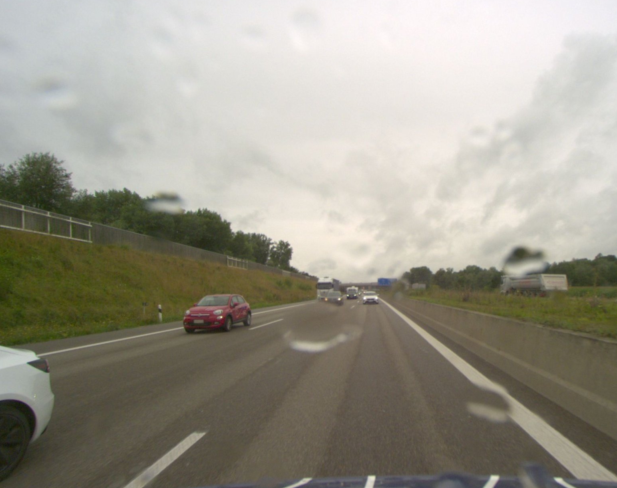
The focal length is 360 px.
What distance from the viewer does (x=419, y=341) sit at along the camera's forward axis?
1071 centimetres

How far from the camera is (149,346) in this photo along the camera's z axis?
514 inches

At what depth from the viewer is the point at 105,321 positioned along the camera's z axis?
2378 centimetres

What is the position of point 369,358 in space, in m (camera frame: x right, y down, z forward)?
(1.52, 2.75, 8.44)

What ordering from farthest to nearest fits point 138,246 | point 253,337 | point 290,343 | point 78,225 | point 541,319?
point 138,246, point 78,225, point 253,337, point 290,343, point 541,319

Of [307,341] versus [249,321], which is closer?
[307,341]

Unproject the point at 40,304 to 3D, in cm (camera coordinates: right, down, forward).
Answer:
(-1396, 343, 2220)

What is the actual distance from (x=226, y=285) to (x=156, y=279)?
14.6 meters

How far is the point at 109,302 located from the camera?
26716 mm

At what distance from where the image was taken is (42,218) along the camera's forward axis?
107ft

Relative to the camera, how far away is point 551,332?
16.2ft

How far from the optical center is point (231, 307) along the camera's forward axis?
16.4 metres

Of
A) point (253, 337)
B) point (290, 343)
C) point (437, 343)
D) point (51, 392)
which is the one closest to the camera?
point (51, 392)

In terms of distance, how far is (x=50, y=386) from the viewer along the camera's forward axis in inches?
161

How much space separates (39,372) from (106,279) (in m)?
28.5

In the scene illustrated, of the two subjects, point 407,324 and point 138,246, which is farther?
point 138,246

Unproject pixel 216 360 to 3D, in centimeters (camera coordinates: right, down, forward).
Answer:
(-227, 300, 961)

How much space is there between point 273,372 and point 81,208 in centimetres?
3522

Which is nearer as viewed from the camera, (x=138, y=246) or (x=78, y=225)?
(x=78, y=225)

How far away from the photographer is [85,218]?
36.9 meters

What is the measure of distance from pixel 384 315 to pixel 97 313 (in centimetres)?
1721

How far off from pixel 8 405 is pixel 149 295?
29.8 meters

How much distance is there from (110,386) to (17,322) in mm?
14492
